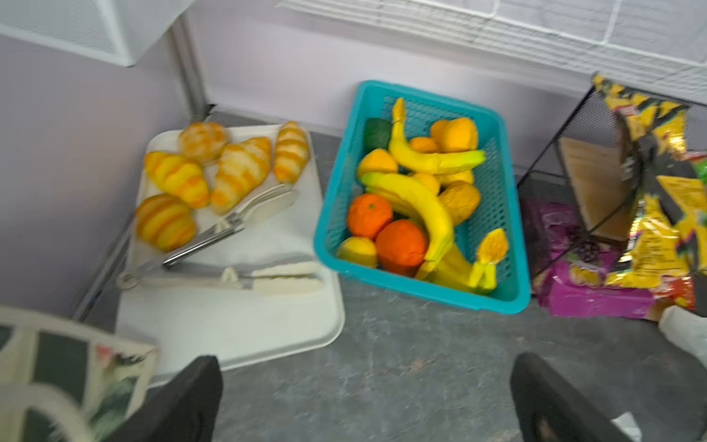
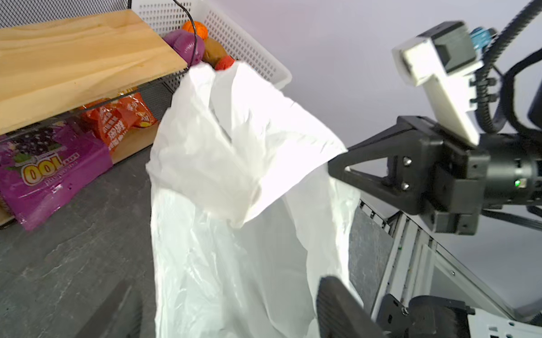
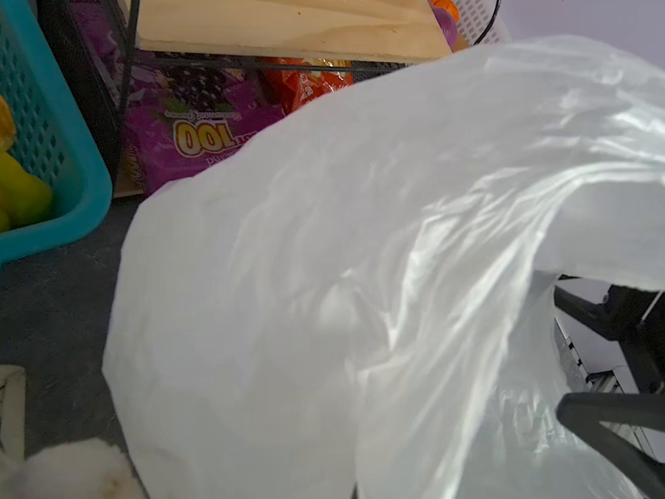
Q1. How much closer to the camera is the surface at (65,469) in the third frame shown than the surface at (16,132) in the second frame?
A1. 19.8 centimetres

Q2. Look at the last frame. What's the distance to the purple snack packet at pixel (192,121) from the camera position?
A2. 33.5 centimetres

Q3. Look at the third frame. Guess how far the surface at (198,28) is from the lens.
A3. 25.0 centimetres

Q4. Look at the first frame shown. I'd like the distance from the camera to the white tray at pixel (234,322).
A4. 41.6 centimetres

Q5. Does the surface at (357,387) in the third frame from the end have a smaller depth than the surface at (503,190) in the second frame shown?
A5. No

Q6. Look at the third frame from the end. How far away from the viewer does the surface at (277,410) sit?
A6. 37.9 centimetres

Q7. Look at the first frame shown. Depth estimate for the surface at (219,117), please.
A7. 59.3 centimetres

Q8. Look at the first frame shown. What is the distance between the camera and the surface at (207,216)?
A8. 48.3 centimetres

